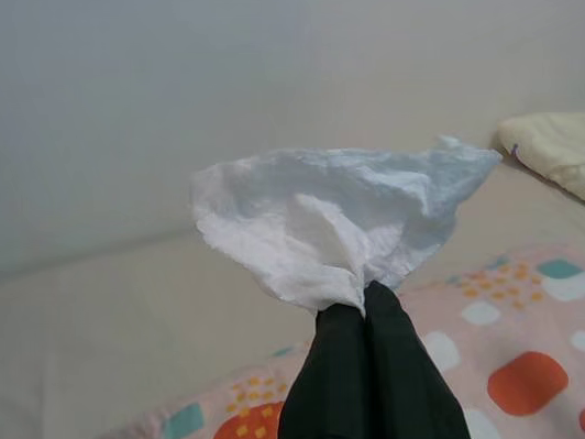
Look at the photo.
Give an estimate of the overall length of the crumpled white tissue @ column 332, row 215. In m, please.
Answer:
It comes to about 0.066 meters.
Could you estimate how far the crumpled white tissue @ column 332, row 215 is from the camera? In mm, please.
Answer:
Maybe 115 millimeters.
